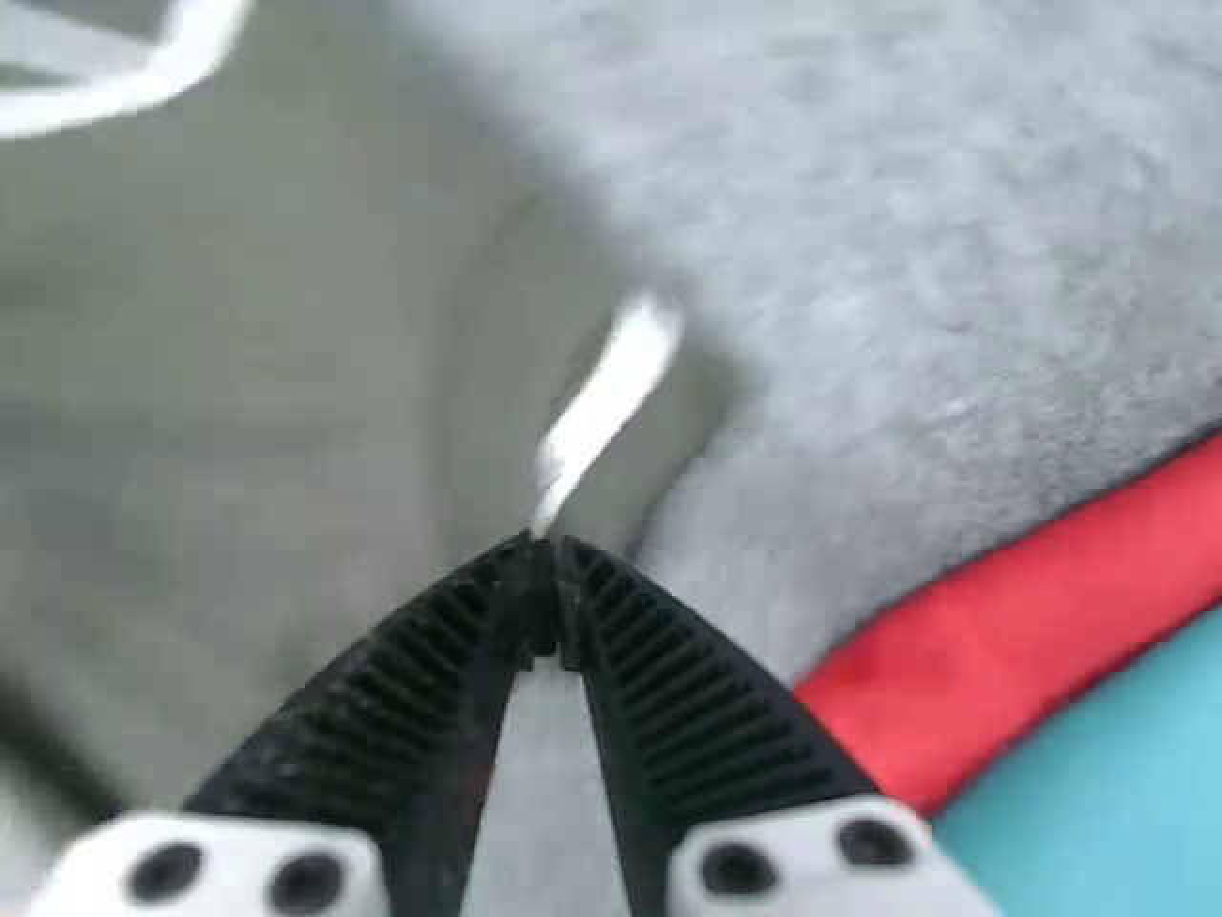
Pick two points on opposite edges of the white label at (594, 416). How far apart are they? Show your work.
True size ≈ 1.2 cm
Opposite edges: (567, 401), (620, 431)
Apparent size = √((620 − 567)² + (431 − 401)²) = 61 px
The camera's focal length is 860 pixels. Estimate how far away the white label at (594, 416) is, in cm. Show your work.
Depth = focal length × true size ÷ apparent size = 860 × 1.2 ÷ 61 = 16.9 cm
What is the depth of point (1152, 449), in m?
0.171
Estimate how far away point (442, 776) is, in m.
0.089
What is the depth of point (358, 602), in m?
0.173
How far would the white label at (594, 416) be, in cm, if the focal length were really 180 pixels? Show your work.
Depth = focal length × true size ÷ apparent size = 180 × 1.2 ÷ 61 = 3.5 cm
